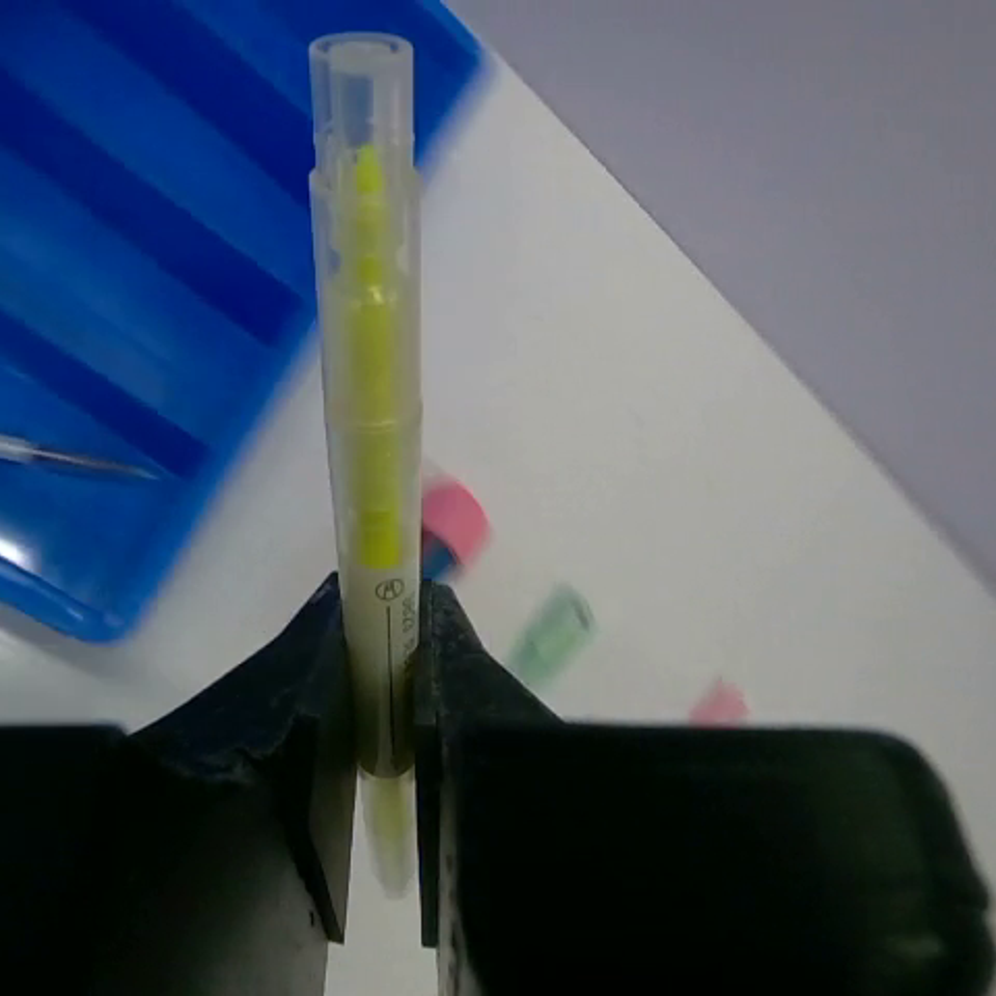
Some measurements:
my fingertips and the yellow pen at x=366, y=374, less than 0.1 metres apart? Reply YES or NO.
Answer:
YES
